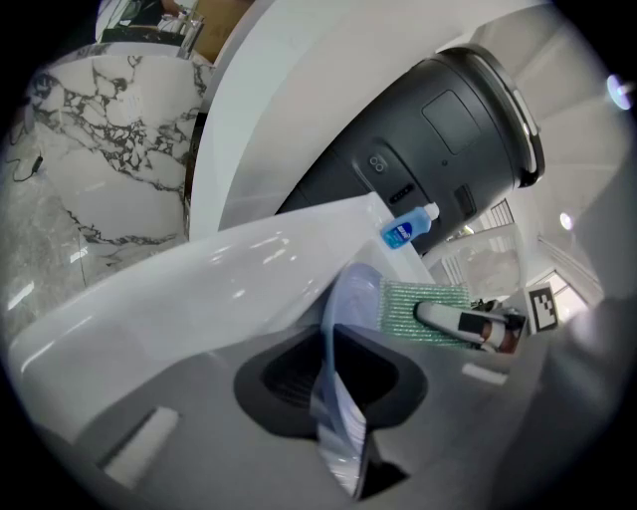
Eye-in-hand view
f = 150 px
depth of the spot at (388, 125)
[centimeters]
The depth is 31.1 cm.
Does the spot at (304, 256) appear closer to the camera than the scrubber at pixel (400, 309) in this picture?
yes
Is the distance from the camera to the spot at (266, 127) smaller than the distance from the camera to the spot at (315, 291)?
no
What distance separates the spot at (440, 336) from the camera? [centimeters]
Its depth is about 12.8 cm.
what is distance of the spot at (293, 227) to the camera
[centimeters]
I'd say 10.9 cm.
